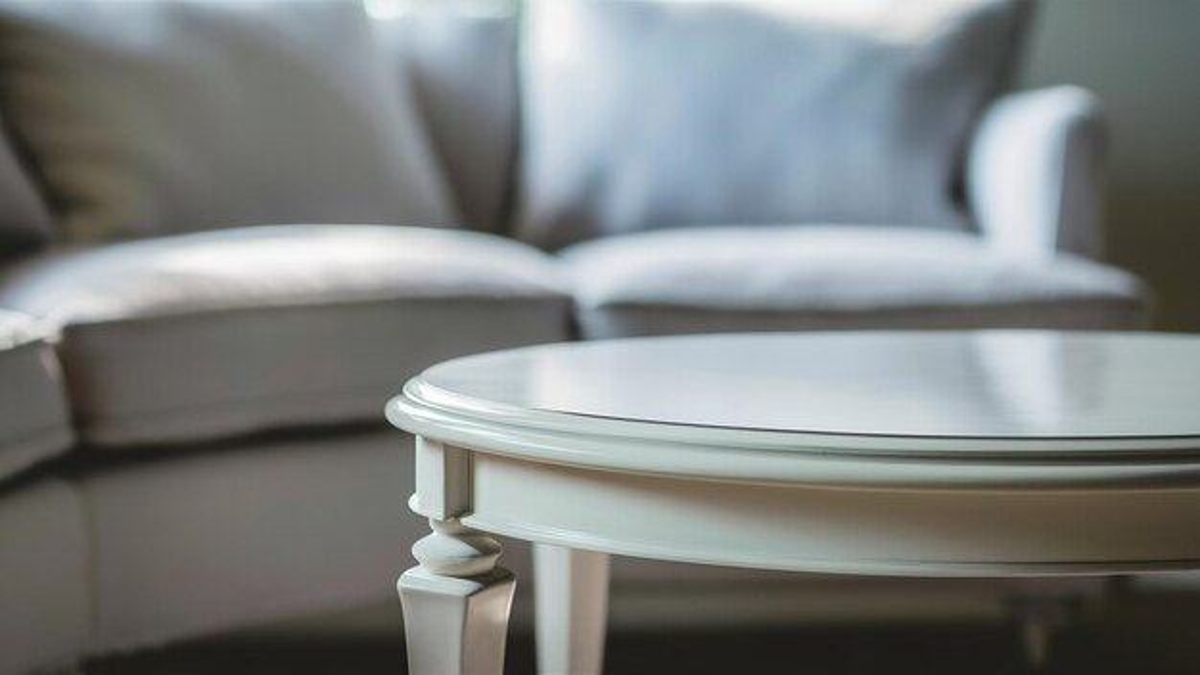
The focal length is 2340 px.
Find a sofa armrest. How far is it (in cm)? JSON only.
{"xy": [1039, 173], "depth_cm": 314.4}
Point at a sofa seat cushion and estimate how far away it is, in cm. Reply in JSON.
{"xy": [832, 284], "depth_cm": 284.6}
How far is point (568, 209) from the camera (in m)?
3.486
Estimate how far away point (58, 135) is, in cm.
314.6
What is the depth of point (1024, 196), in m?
3.189
